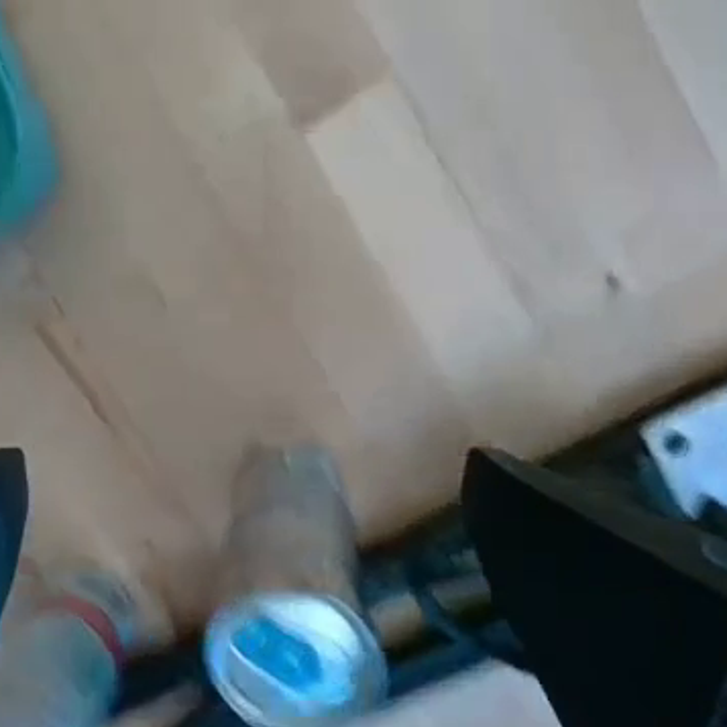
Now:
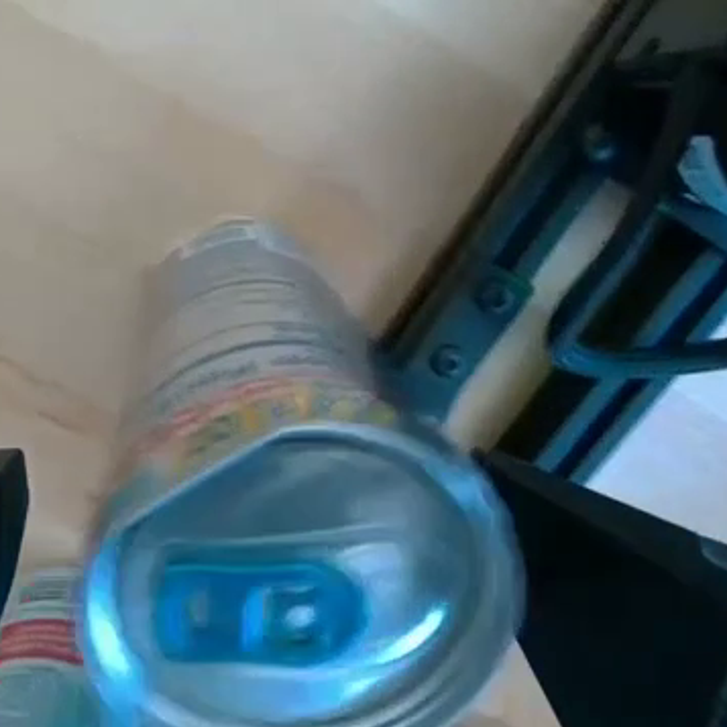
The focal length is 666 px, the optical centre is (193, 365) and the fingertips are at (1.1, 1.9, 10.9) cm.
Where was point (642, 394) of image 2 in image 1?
[479, 664]
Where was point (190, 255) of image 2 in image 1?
[288, 463]
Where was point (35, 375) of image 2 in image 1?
[158, 463]
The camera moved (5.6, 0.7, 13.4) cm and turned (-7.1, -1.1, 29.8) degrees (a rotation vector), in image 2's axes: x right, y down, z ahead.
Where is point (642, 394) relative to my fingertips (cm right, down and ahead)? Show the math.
In image 1: (479, 664)
Lens distortion: small
With the camera's turn undone = (479, 664) rotated by (7.1, 1.1, -29.8) degrees = (573, 398)
Shift in x = 573 - 642 = -69 px
Pixels from centre = 573 - 193 = 380 px
Depth = (focal length × move right - pixels from centre × move ahead) / shift = (666 × 5.6 - 380 × 13.4) / (-69) = (3729.6 - 5092) / (-69) = -1362.4 / (-69) = 19.7 cm
Right of the camera = (x - centre x) × depth / focal length = (642 - 193) × 19.7 / 666 = 13.3 cm
Down from the camera = (y - centre y) × depth / focal length = (394 - 365) × 19.7 / 666 = 0.9 cm
From the fingertips = (right, down, depth) - fingertips = (13.3, 0.9, 19.7) - (1.1, 1.9, 10.9) = (12.2, -1.0, 8.8) cm
If I closed now, would that point be between the fingertips? no
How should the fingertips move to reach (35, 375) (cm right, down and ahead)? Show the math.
In image 1: (158, 463)
Lens distortion: small
With the camera's turn undone = (158, 463) rotated by (7.1, 1.1, -29.8) degrees = (202, 385)
Shift in x = 202 - 35 = 167 px
Pixels from centre = 202 - 193 = 9 px
Depth = (focal length × move right - pixels from centre × move ahead) / shift = (666 × 5.6 - 9 × 13.4) / 167 = (3729.6 - 120.6) / 167 = 3609 / 167 = 21.6 cm
Right of the camera = (x - centre x) × depth / focal length = (35 - 193) × 21.6 / 666 = -5.1 cm
Down from the camera = (y - centre y) × depth / focal length = (375 - 365) × 21.6 / 666 = 0.3 cm
From the fingertips = (right, down, depth) - fingertips = (-5.1, 0.3, 21.6) - (1.1, 1.9, 10.9) = (-6.2, -1.6, 10.7) cm
If I closed now, would that point be between the fingertips? no
